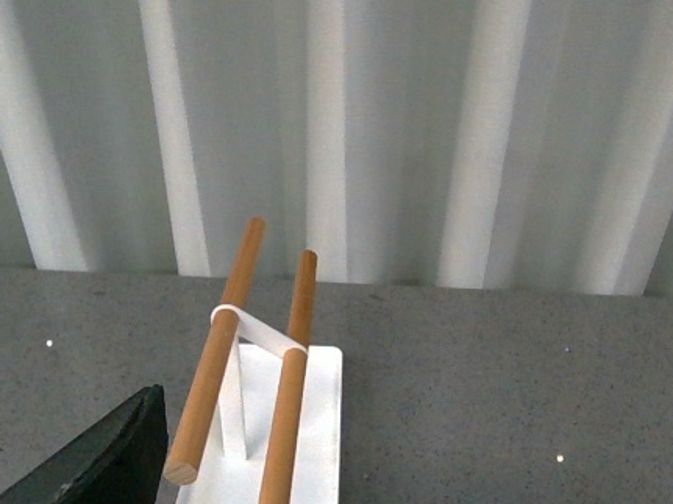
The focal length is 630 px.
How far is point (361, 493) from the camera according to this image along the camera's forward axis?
0.428m

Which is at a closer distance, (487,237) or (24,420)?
(24,420)

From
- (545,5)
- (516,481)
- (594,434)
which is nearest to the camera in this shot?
(516,481)

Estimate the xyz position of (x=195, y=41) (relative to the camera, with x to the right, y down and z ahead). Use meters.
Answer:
(-0.119, -0.179, 0.544)

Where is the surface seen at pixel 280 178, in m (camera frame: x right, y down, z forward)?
(-0.058, -0.076, 0.660)

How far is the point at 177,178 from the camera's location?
0.616 meters

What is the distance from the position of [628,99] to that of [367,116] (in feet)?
0.800

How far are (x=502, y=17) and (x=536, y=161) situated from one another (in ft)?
0.474

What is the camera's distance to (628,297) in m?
0.667

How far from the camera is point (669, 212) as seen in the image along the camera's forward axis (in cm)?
61.6

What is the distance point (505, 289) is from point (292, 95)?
0.303m

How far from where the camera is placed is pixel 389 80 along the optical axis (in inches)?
22.21

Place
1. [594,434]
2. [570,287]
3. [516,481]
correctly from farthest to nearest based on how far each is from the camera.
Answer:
[570,287] > [594,434] > [516,481]

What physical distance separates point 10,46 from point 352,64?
0.963 feet

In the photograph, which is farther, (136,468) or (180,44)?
(180,44)

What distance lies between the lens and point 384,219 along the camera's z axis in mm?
641

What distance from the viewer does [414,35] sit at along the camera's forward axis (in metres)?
0.558

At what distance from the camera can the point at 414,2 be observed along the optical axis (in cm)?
54.1

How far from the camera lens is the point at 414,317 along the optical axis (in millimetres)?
622

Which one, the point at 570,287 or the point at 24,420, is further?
the point at 570,287

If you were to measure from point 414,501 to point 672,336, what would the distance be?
34.5 centimetres

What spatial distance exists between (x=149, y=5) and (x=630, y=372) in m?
0.523

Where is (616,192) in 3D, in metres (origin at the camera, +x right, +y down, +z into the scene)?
(0.281, -0.060, 0.619)
